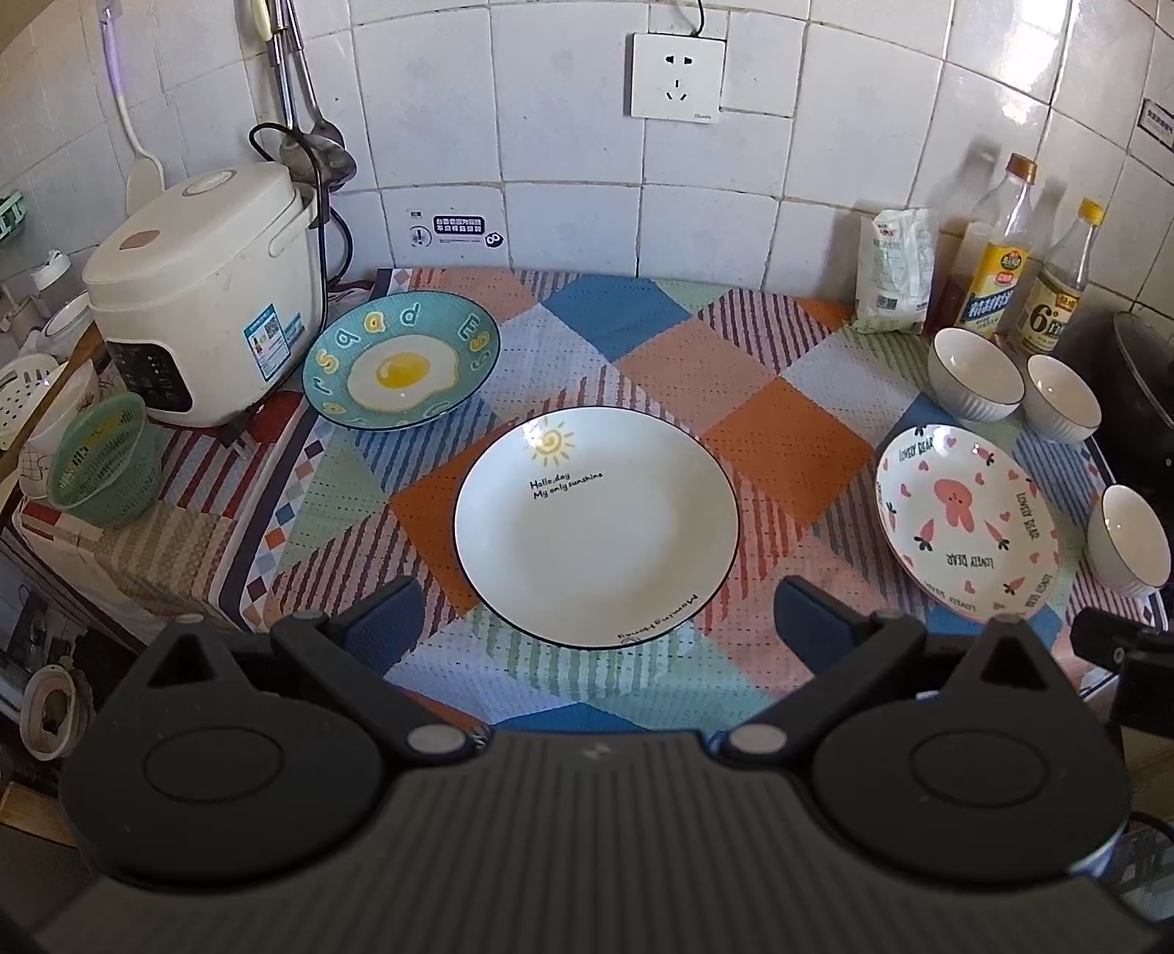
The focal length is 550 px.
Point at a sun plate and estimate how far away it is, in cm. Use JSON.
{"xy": [595, 525], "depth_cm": 40.1}
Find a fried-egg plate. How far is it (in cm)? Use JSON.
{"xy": [402, 360], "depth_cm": 51.6}
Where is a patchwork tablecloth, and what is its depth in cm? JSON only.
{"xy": [661, 353], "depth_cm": 53.2}
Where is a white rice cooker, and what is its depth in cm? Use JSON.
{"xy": [206, 294], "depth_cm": 36.2}
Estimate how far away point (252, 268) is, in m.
0.403
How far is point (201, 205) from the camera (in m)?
0.377
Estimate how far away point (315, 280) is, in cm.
51.1
